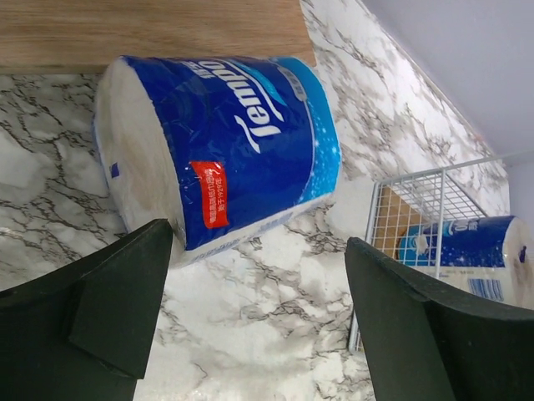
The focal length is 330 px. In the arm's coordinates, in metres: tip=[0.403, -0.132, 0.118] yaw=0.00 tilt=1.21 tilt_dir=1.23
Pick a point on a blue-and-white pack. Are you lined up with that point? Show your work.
Blue-and-white pack: at (221, 146)
Spot straight below the gripper: (235, 247)
Error right in the image ≈ -0.021 m
Error up in the image ≈ 0.041 m
Image right, in the arm's axes = (cos(yaw), sin(yaw)) = (cos(0.00), sin(0.00)) = (1.000, 0.000)
Image up, in the arm's axes = (-sin(yaw), cos(yaw)) = (0.000, 1.000)
Move = error right × image right + error up × image up = -0.021 × (1.000, 0.000) + 0.041 × (0.000, 1.000) = (-0.021, 0.041) m
New position = tip + move = (0.403, -0.132) + (-0.021, 0.041) = (0.382, -0.091) m
Length of the move = √((-0.021)² + 0.041²) = 0.046 m
Lined up (within 0.02 m)? 0.046 ≥ 0.02, so no
